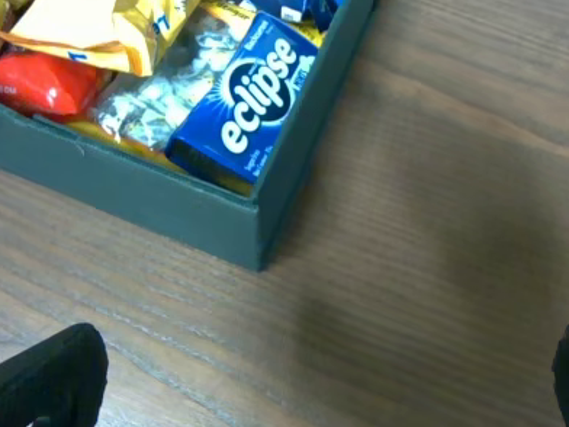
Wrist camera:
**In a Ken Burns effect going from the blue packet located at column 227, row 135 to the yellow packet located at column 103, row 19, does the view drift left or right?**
left

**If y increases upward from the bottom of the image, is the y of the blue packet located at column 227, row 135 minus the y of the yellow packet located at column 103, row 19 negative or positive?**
negative

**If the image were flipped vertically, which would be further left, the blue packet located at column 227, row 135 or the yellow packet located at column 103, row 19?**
the yellow packet

